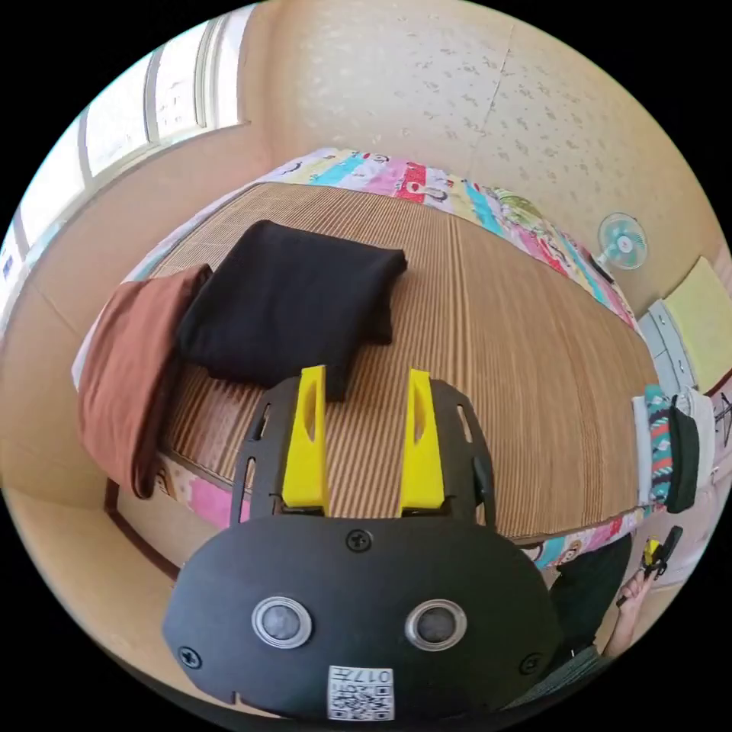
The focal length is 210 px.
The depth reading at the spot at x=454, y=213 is 70.0 cm.
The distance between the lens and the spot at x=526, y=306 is 50.7 cm.
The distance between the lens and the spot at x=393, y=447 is 29.9 cm.
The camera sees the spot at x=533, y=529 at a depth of 26.1 cm.
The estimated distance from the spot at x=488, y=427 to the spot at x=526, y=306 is 41.9 cm.
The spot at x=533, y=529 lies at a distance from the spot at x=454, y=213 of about 104.3 cm.
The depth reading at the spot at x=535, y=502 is 28.4 cm.
